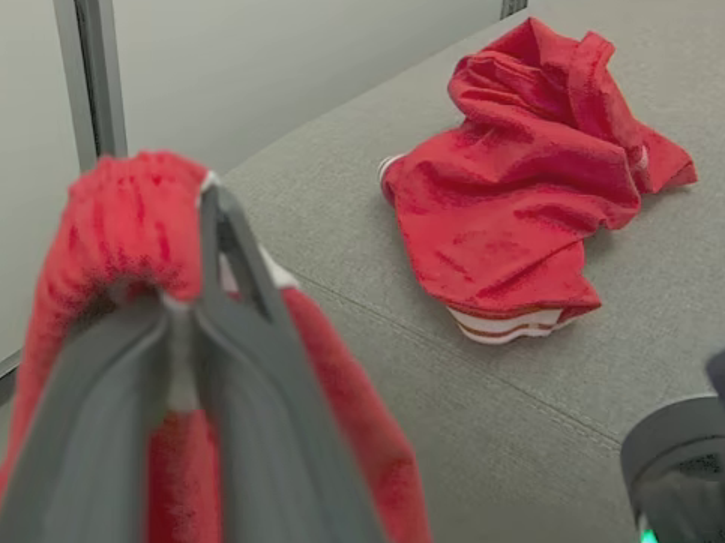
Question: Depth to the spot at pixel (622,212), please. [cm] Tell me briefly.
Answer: About 49.3 cm.

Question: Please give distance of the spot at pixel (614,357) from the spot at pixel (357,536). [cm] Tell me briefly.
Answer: Looks like 41.7 cm.

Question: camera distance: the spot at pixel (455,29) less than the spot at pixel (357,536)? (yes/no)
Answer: no

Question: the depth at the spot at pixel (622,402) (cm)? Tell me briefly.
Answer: That's 44.3 cm.

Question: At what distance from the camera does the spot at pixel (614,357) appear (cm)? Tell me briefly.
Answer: Depth: 45.7 cm.

